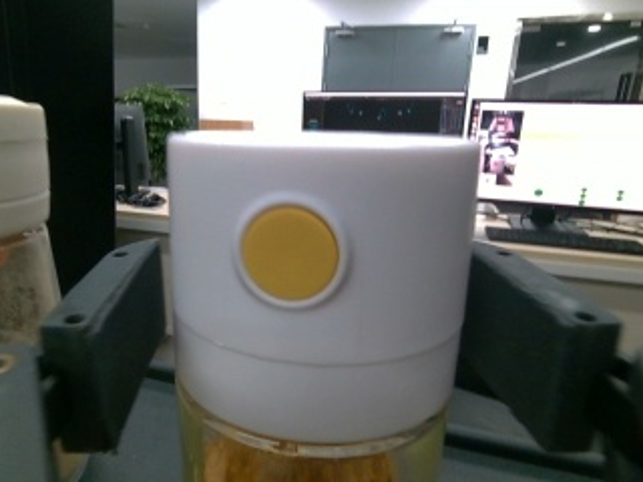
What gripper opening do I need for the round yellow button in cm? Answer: 1.3
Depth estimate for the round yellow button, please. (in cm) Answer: 5.9
